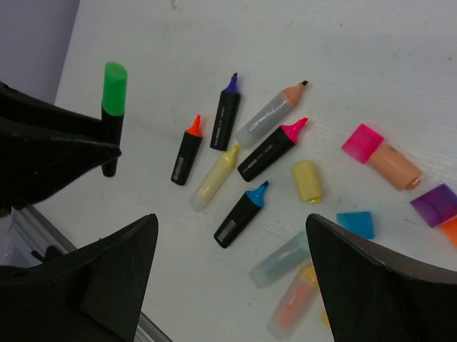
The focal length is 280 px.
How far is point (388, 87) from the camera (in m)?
0.265
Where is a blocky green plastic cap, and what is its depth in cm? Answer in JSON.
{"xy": [115, 85], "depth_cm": 20.7}
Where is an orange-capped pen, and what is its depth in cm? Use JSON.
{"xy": [193, 137], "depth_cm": 37.2}
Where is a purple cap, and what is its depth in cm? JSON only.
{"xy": [437, 206], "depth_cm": 22.7}
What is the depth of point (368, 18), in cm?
27.9
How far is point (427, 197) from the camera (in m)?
0.233
